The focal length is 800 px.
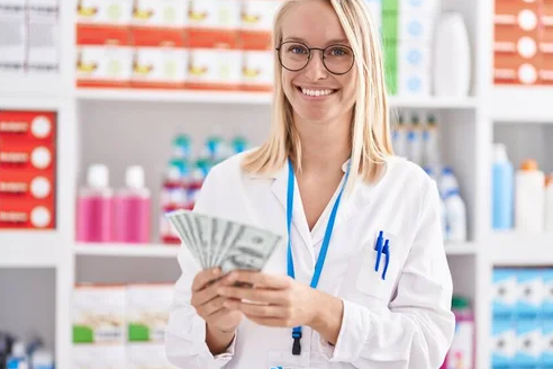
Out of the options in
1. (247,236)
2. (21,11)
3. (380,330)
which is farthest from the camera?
(21,11)

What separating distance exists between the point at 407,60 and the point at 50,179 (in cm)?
139

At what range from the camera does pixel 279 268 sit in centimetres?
155

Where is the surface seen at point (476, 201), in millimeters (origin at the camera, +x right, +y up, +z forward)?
(756, -66, 3004)

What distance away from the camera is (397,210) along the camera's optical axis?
1574 millimetres

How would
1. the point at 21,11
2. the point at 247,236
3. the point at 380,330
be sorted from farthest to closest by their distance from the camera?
the point at 21,11
the point at 380,330
the point at 247,236

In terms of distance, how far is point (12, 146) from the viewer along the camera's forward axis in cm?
288

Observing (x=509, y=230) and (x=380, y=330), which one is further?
(x=509, y=230)

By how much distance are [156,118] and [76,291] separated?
0.80 metres

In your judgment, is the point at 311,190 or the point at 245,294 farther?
the point at 311,190

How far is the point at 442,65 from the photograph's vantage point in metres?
3.03

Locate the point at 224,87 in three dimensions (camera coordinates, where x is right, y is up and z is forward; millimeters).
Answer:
(-193, 358, 2942)

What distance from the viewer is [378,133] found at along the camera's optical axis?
1.64m

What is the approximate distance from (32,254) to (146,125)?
73cm

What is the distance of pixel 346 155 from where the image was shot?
1644 mm

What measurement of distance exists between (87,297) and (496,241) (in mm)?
1540

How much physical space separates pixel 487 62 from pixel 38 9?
1.66 meters

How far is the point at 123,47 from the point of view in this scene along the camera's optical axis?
2.89 meters

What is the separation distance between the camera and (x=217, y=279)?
1317mm

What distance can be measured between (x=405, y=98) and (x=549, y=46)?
60 cm

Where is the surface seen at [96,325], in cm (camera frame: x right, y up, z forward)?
(-65, -51, 289)

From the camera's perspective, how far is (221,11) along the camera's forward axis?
291 cm

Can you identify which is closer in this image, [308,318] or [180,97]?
[308,318]
